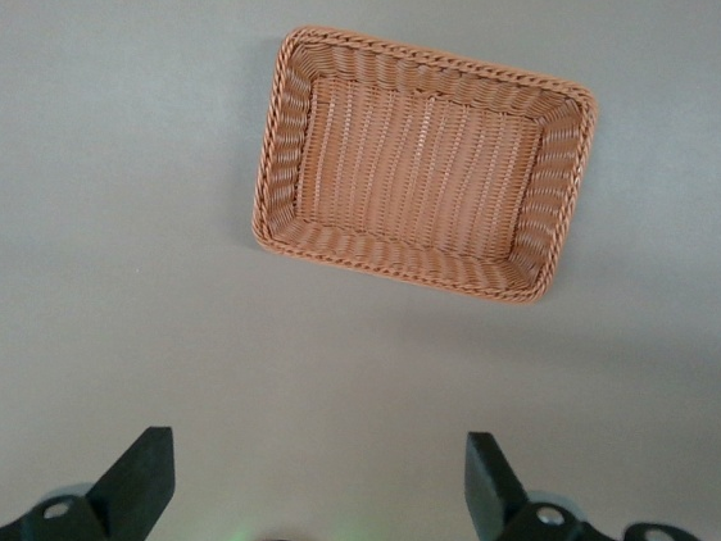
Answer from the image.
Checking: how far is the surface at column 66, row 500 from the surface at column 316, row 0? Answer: about 580 mm
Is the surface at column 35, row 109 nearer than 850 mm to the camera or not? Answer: yep
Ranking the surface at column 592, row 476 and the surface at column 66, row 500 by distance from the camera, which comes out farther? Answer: the surface at column 592, row 476
